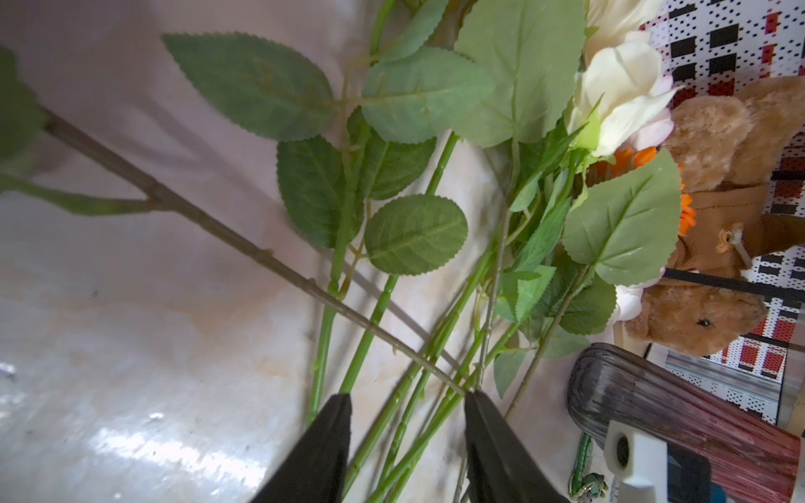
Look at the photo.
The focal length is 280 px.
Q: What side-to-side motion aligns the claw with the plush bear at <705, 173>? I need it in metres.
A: From here, 0.318 m to the right.
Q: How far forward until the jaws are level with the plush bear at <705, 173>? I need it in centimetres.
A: Approximately 23.8 cm.
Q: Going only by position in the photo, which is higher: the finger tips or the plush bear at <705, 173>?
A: In the photo, the plush bear at <705, 173> appears higher than the finger tips.
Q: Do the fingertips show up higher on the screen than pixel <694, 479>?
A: Yes.
